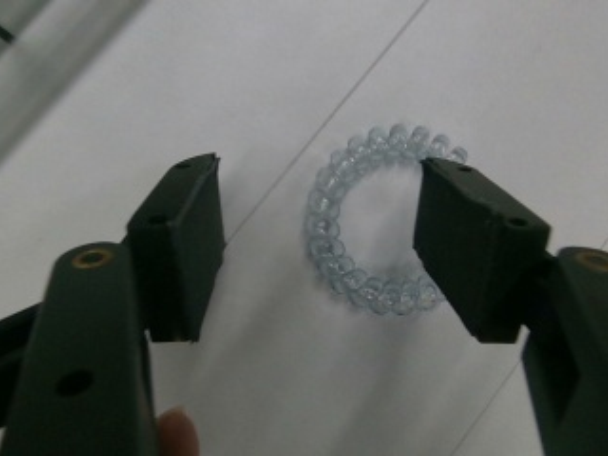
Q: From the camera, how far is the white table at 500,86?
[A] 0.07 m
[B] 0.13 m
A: B
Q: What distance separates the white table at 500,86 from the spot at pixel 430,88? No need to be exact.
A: 0.02 m
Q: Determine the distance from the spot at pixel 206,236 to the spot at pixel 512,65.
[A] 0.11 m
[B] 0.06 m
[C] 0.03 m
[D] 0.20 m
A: A
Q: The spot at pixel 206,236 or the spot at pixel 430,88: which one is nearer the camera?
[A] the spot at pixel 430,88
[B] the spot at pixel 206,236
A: B
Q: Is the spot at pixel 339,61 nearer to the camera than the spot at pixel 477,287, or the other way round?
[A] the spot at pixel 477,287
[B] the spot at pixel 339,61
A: A
